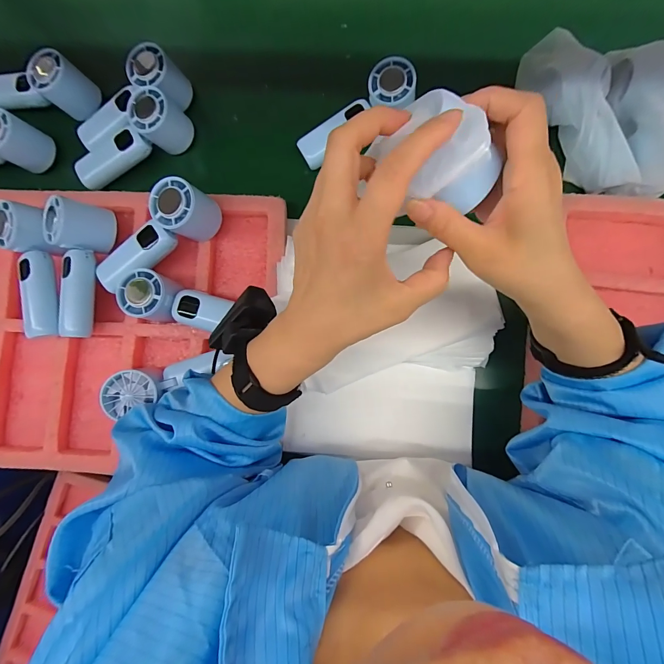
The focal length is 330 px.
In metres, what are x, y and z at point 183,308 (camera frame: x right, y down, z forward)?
(-0.164, -0.025, 0.367)

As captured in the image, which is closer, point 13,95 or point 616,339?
point 616,339

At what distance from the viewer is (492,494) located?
0.267 metres

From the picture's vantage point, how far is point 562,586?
0.164 meters

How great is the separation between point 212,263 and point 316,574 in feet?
1.100

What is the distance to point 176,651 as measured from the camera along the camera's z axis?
0.153m

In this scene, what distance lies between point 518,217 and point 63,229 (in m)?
0.425

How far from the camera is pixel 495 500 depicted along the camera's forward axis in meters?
0.260

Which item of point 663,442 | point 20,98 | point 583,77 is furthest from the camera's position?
point 20,98

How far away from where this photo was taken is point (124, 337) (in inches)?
15.30

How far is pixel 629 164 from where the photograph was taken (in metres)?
0.364

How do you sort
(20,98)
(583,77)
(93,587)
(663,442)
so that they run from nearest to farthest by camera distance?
(93,587), (663,442), (583,77), (20,98)

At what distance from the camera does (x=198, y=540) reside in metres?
0.201

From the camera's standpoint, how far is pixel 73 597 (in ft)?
0.608

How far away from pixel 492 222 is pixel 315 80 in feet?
1.231

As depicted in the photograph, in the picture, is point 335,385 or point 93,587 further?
point 335,385

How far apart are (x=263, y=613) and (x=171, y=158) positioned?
503mm

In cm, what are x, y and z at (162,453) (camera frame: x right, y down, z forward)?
(-13.7, 9.8, 26.9)

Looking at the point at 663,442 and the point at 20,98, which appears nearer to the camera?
the point at 663,442

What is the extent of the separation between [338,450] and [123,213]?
1.252 ft

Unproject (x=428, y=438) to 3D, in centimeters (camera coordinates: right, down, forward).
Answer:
(11.6, 12.8, 39.9)

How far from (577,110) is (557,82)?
0.129ft

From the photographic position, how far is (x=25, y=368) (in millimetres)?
410
